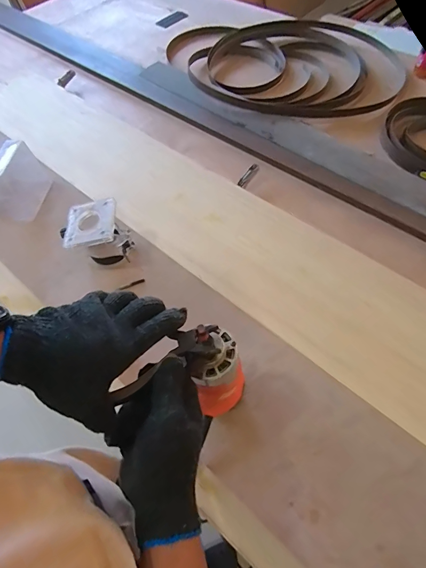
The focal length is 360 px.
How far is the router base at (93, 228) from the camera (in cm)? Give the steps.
Endpoints: (59, 231), (130, 231)
Real span ≈ 12.6 cm
Span in pixels = 130 - 59 = 71 px
Depth = focal length × real span / span in pixels = 360 × 12.6 / 71 = 63.9 cm
